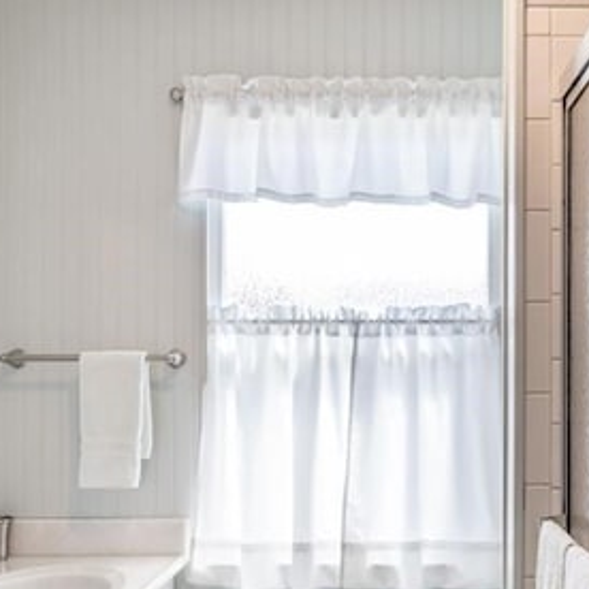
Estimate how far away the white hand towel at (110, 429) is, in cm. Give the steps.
Endpoints: (115, 351), (115, 490)
Real span ≈ 38.1 cm
Span in pixels = 490 − 351 = 139 px
Focal length ≈ 750 px
Depth = focal length × real span / span in pixels = 750 × 38.1 / 139 = 205.6 cm
